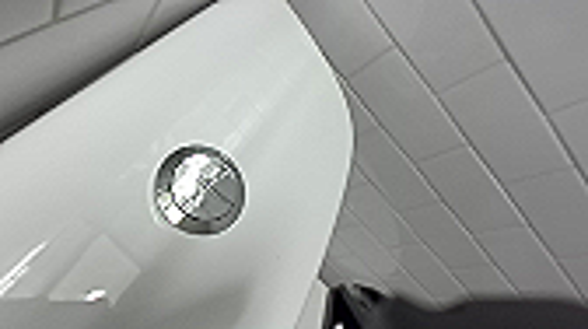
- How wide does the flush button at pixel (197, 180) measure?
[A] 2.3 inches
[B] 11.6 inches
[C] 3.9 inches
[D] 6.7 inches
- A
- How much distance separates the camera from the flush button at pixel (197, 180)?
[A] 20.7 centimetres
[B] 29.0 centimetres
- A
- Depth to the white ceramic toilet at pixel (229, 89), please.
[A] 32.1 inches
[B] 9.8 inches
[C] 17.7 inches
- B
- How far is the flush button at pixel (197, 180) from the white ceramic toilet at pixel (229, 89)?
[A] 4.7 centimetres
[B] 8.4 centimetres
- B
